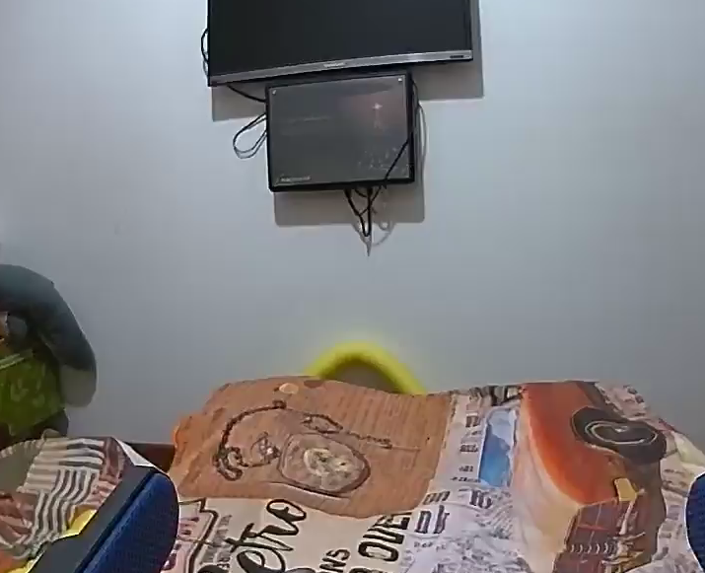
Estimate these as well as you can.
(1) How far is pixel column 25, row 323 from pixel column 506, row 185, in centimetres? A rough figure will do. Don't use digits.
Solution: One hundred forty-seven centimetres
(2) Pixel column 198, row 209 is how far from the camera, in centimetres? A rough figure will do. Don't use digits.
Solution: One hundred seventy-five centimetres
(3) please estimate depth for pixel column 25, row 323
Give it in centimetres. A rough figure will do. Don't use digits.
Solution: One hundred sixty-eight centimetres
